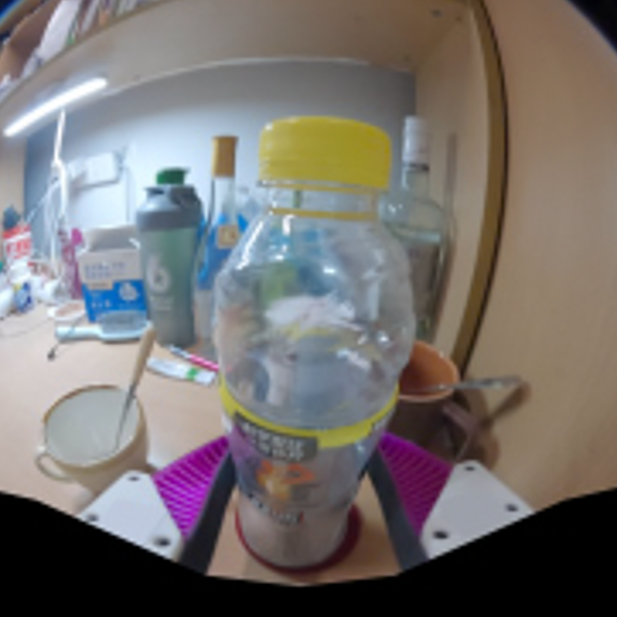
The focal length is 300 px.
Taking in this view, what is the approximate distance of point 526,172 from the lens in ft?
0.554

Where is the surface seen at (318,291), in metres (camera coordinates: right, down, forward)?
(0.002, -0.004, 0.070)

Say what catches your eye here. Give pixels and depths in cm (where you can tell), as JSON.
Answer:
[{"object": "lit strip light", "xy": [56, 107]}, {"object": "blue-and-white carton", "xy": [114, 284], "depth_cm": 42.9}, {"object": "white mug", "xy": [90, 434], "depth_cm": 18.0}, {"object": "pale worktop", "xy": [5, 414]}, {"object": "dark green canister", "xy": [172, 257], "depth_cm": 34.7}]

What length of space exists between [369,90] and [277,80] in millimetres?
190

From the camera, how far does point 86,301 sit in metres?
0.422

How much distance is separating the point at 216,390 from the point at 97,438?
16.0cm

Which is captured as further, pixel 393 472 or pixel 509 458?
pixel 509 458

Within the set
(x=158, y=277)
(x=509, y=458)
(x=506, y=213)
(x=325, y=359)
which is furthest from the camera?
(x=158, y=277)

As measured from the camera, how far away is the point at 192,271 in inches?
14.42

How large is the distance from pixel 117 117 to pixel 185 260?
1.827 feet

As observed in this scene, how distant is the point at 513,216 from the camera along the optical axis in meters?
0.200

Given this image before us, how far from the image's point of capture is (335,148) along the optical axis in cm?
6.7

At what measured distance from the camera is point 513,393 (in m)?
0.183

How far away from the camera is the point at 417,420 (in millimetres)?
203

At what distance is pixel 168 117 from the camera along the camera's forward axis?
1.701 ft

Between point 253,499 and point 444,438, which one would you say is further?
point 444,438

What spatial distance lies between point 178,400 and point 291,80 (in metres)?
0.611

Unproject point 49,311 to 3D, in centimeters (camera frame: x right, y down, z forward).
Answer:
(-54.3, 0.3, 44.2)
